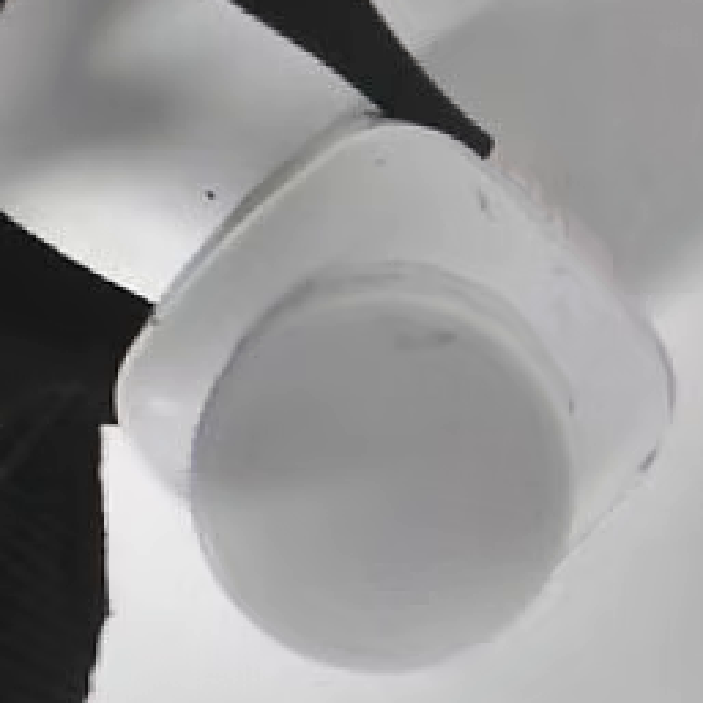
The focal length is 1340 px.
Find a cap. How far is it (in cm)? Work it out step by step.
Position in the image: (376, 466)
Opposite edges: (381, 269), (381, 668)
Apparent size = 668 − 269 = 399 px
Actual size ≈ 4.1 cm
Distance from the camera = focal length × actual size ÷ apparent size = 1340 × 4.1 ÷ 399 = 13.8 cm
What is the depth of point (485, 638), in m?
0.14
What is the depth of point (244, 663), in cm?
27.5
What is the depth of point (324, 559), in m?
0.14
